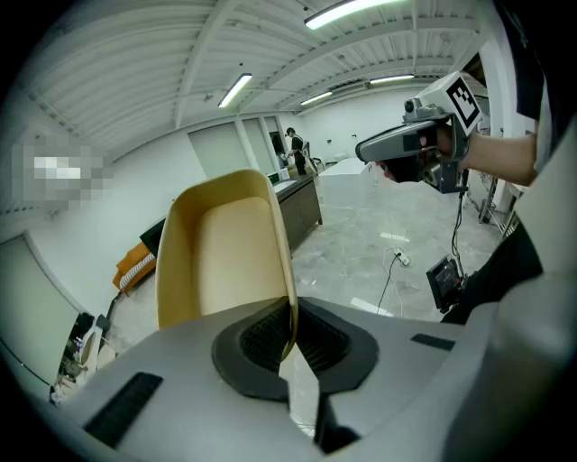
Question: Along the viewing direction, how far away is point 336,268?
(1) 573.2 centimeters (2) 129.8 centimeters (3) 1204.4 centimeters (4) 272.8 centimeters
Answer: (2)

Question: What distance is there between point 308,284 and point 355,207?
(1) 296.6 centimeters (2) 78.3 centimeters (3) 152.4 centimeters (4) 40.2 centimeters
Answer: (3)

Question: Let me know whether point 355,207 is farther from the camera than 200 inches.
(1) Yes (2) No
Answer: (2)

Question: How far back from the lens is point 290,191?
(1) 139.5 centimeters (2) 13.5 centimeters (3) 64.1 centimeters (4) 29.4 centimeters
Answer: (1)

